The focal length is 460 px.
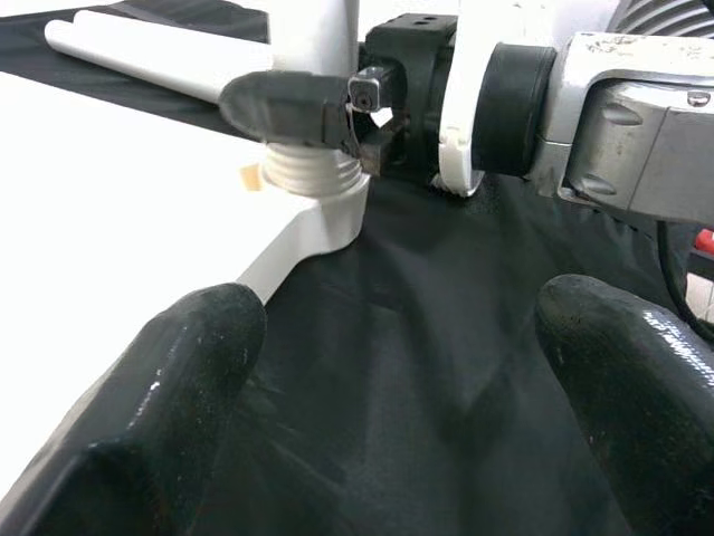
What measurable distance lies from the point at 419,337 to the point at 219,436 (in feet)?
0.406

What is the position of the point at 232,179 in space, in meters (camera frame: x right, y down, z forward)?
(-0.060, -0.043, 0.222)

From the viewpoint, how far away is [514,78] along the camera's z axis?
5.35 inches

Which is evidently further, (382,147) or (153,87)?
(153,87)

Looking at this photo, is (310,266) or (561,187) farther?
(310,266)

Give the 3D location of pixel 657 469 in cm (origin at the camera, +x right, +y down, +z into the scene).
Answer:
(4.1, 2.8, 6.2)

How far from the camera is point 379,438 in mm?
154

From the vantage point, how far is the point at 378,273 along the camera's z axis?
0.217 m

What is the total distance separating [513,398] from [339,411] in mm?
65

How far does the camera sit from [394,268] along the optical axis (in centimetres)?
21.9

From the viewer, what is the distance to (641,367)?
0.067m

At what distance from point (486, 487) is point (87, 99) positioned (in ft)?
1.062

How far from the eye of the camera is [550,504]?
13.9cm

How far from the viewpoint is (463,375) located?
174 mm

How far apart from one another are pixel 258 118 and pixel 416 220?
10.7cm

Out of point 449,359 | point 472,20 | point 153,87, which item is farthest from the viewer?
point 153,87

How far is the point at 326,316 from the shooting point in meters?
0.194

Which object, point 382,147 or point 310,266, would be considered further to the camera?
point 310,266

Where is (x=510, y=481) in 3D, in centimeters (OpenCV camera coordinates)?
(4.9, 6.9, 14.5)

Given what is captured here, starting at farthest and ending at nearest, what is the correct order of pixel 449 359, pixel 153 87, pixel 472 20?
pixel 153 87 → pixel 449 359 → pixel 472 20

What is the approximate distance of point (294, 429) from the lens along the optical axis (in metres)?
0.154

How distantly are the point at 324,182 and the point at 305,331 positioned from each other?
0.065 metres
